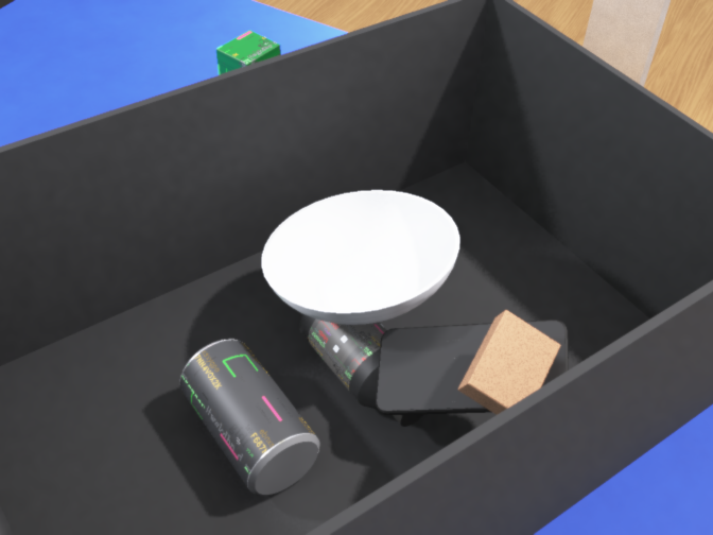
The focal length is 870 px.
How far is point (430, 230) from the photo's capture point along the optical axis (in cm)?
79.2

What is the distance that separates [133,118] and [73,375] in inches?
9.46

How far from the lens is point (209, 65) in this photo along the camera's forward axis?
1.140 metres

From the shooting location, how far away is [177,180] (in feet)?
2.551

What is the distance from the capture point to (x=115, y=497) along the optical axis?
705 mm

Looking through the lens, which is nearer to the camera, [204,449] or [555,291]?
[204,449]

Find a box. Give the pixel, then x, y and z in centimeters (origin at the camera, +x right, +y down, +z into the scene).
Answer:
(508, 363), at (11.3, 7.2, 64.4)

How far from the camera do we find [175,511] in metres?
0.698

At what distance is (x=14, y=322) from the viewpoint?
0.770 meters

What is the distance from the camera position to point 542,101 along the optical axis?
85.8 centimetres

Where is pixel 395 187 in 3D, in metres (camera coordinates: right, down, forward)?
(0.043, -0.089, 0.966)

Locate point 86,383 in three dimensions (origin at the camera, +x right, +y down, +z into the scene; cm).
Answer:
(-23.8, 10.3, 78.2)

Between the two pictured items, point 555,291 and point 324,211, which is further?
point 555,291

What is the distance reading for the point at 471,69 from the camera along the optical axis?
91.7 centimetres

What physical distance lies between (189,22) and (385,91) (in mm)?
464

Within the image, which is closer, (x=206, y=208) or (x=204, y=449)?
(x=204, y=449)

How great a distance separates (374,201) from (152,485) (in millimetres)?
318

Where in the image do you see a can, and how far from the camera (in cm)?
(249, 416), 68.4 cm

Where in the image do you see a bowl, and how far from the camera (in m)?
(361, 256), 0.810 m

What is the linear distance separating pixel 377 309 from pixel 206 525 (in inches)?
8.50
